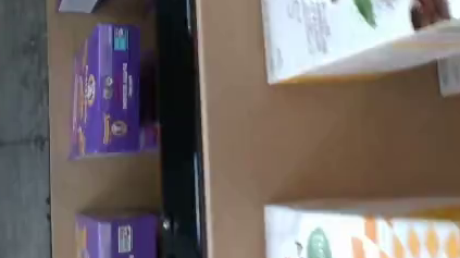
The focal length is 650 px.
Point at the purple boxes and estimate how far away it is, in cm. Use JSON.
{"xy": [104, 89], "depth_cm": 70.8}
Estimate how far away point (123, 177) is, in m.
0.904
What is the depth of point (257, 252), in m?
0.277
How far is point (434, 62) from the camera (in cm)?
33.6
